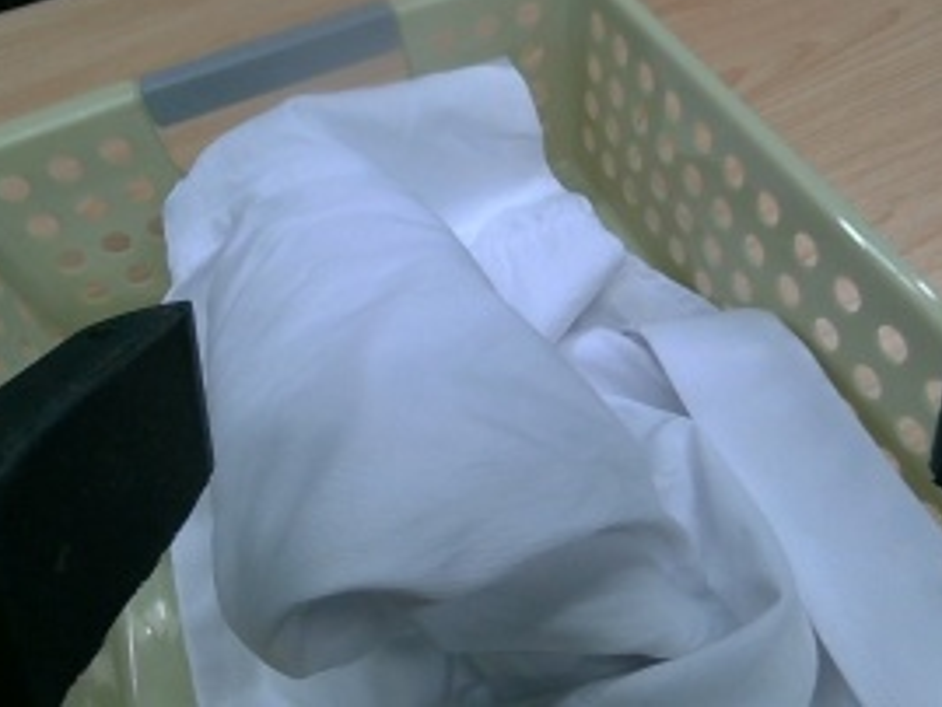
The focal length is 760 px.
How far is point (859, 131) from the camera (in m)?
0.300
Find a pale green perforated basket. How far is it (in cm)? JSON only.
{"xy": [733, 131], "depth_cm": 19.4}
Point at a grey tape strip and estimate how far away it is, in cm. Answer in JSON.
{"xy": [274, 61], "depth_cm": 22.9}
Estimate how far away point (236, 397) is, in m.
0.153
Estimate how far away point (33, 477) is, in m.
0.061
